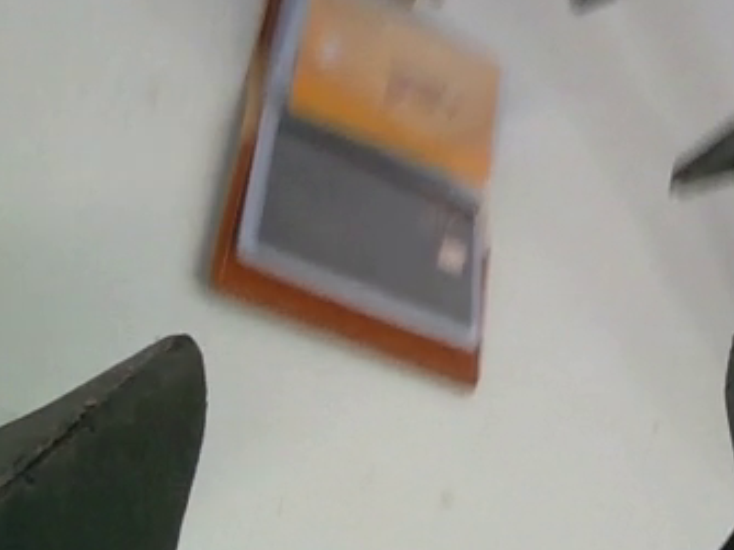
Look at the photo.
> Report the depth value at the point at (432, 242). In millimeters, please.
~335 mm.
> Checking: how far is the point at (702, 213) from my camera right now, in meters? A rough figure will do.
~0.47 m.
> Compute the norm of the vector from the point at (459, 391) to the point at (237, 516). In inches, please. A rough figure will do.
~4 in.
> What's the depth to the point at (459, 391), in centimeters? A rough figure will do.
~33 cm.
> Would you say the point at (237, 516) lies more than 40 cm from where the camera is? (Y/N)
N.
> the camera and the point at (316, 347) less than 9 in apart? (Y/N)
N.
